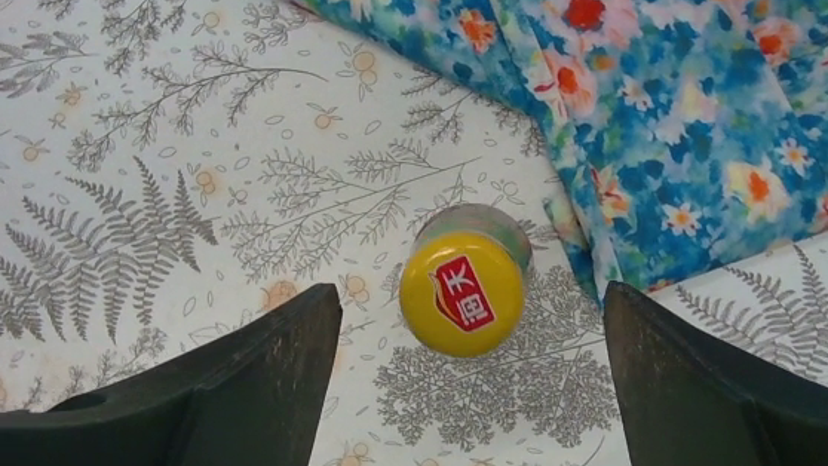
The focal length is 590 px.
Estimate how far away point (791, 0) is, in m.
0.32
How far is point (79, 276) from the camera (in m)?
0.34
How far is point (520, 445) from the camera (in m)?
0.34
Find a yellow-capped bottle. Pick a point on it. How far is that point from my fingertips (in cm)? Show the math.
Where the fingertips would meet: pixel (469, 297), depth ≈ 14.9 cm
Yellow-capped bottle: pixel (463, 288), depth ≈ 14.9 cm
Forward = object depth - fingertip depth = 14.9 - 14.9 = 0.0 cm
Right of the fingertips ≈ -0.2 cm
Down from the fingertips ≈ -0.2 cm
Distance = √(forward² + right² + down²) = √(0.0² + (-0.2)² + (-0.2)²) = 0.3 cm
